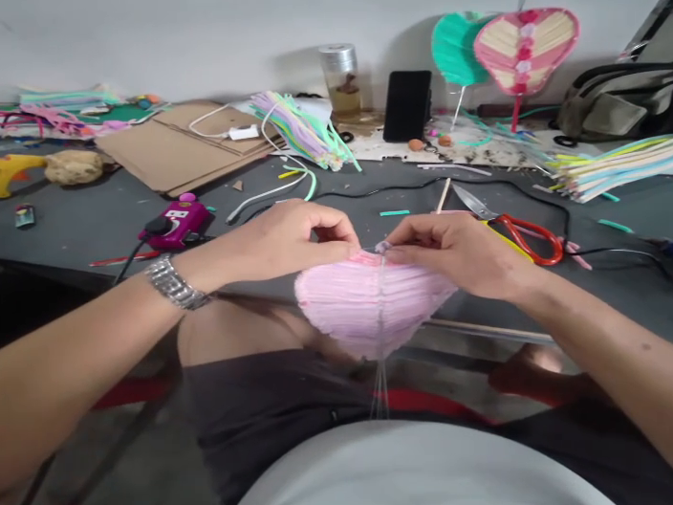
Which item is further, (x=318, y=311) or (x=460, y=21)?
(x=460, y=21)

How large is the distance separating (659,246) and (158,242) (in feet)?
2.18

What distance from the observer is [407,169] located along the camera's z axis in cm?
52.8

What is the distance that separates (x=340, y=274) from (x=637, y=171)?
50.0 cm

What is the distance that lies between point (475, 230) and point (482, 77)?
1.608ft

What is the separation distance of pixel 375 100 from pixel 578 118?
390 millimetres

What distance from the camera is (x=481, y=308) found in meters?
0.35

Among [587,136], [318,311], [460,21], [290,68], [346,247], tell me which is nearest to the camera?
[346,247]

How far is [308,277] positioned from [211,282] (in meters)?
0.08

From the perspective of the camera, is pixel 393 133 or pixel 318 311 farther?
pixel 393 133

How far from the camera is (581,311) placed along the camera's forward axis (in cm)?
20.8

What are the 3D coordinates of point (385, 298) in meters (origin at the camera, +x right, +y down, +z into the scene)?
(0.046, 0.055, 0.299)

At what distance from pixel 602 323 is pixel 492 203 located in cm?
30.3

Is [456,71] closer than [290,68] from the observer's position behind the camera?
Yes

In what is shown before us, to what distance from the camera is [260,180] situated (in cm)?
55.9

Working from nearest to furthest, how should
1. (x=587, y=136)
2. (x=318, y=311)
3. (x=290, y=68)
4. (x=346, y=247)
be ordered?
(x=346, y=247), (x=318, y=311), (x=587, y=136), (x=290, y=68)

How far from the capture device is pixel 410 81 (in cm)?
50.4

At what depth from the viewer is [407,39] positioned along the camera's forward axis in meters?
0.47

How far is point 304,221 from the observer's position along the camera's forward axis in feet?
0.77

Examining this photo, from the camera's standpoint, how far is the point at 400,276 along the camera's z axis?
29.0 centimetres

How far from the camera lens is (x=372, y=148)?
0.57m

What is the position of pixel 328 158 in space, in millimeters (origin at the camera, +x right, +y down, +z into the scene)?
(-15, -218, 523)

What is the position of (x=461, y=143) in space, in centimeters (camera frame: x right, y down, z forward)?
(23.6, -26.9, 53.9)
